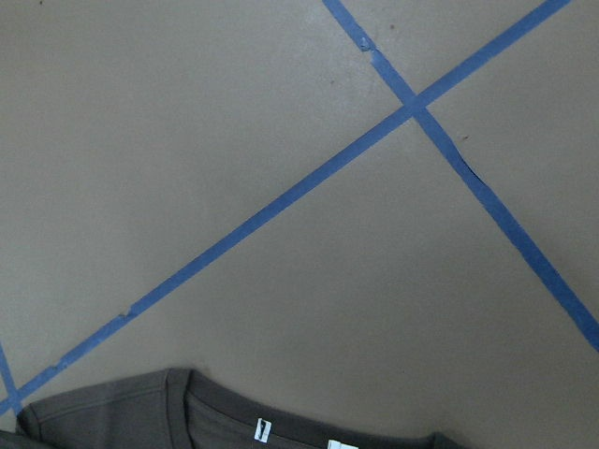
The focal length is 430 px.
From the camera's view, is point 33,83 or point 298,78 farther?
point 33,83

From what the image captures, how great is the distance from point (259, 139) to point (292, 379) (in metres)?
0.17

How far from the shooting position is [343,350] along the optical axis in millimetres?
278

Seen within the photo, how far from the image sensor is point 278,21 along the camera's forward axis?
332mm

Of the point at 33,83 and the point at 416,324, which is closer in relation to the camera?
the point at 416,324

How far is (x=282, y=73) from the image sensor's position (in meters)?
0.32

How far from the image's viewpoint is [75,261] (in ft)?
1.18

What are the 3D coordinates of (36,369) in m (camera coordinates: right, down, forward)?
(-0.217, 0.121, 0.355)

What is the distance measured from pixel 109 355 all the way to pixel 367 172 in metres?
0.24

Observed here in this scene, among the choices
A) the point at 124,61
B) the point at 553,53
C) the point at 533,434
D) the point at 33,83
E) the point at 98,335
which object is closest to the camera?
the point at 533,434

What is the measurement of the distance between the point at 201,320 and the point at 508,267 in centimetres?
20.8

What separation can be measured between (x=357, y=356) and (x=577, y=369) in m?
0.12

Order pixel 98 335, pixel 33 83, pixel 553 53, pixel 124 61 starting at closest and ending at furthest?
pixel 553 53 < pixel 98 335 < pixel 124 61 < pixel 33 83

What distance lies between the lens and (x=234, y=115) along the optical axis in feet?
1.09

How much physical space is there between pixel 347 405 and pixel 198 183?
0.625 feet

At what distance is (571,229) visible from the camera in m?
0.25

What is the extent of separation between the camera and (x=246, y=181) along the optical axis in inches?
12.59

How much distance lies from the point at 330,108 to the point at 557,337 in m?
0.20

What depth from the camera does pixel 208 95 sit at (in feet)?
1.12

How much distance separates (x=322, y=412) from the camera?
27.6 cm

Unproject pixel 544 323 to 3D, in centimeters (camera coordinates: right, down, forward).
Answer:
(13.8, 5.7, 24.4)

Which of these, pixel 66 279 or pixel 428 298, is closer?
pixel 428 298

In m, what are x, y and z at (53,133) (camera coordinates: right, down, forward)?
(-0.224, -0.082, 0.392)
